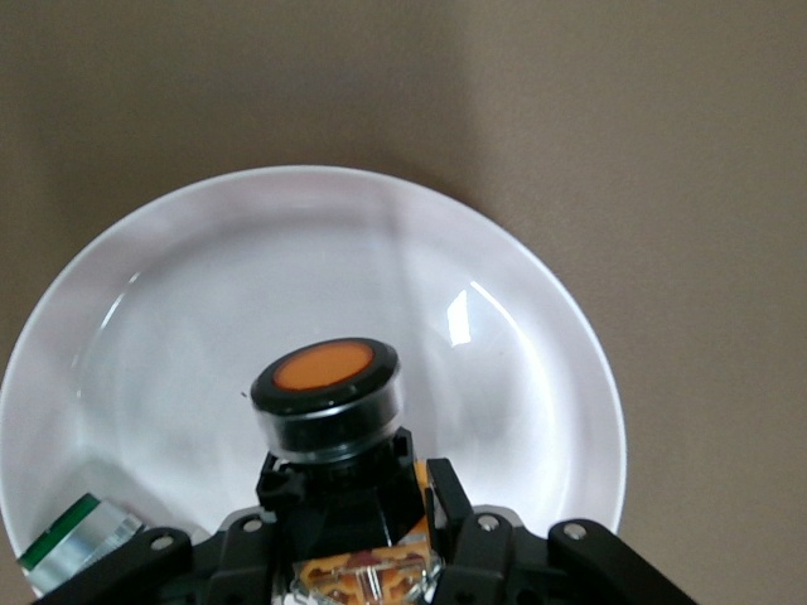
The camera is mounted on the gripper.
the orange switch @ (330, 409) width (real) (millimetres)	34
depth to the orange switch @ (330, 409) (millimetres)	105
